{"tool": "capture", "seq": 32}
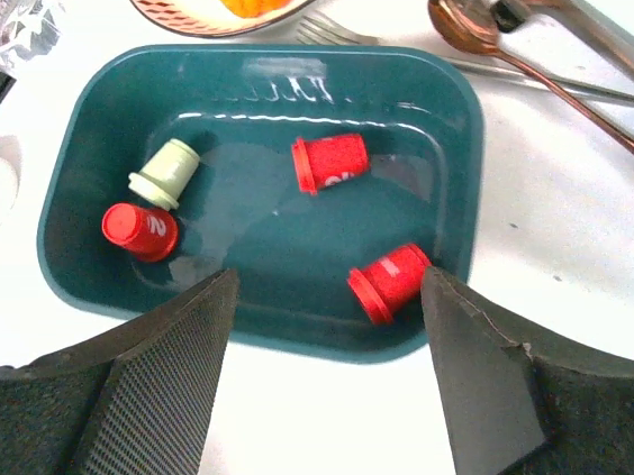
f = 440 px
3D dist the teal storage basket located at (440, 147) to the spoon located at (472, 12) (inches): 4
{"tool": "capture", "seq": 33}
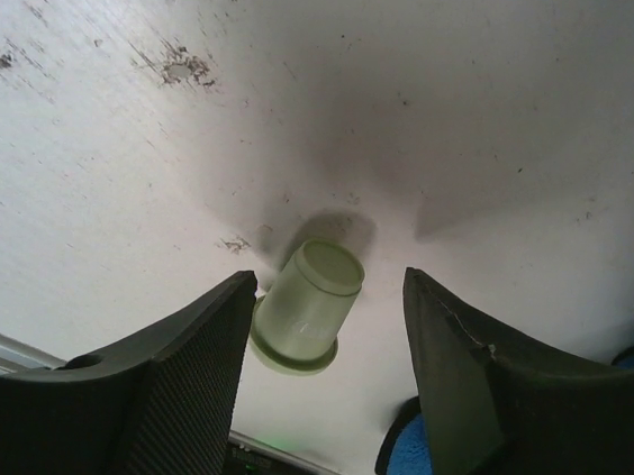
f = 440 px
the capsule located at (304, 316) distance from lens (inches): 6
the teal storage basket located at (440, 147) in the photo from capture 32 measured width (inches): 6
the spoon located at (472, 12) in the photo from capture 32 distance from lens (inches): 11
